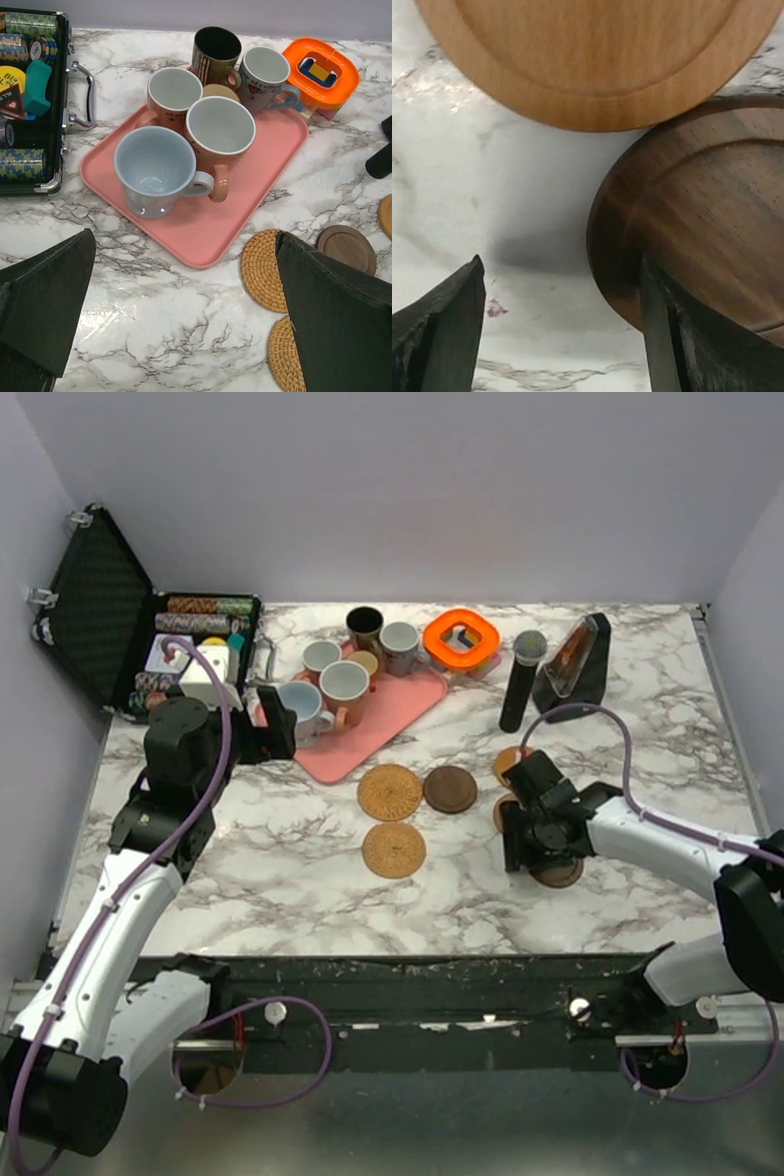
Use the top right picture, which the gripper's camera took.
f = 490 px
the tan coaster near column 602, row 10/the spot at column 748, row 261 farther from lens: the spot at column 748, row 261
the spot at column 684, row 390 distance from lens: 8.5 centimeters
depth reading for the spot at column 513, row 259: 15.9 centimeters
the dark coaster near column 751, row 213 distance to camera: 13.6 centimeters
